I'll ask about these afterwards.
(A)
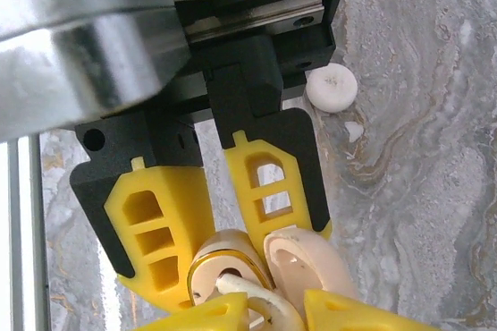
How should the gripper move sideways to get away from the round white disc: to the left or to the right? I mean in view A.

Left.

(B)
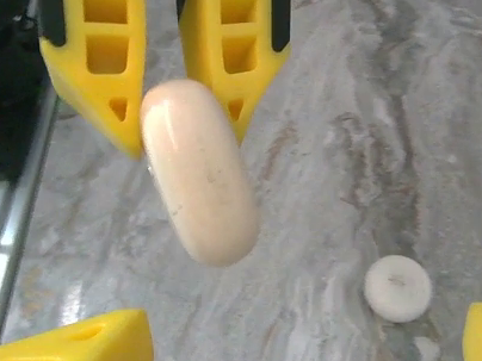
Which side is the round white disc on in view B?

Right.

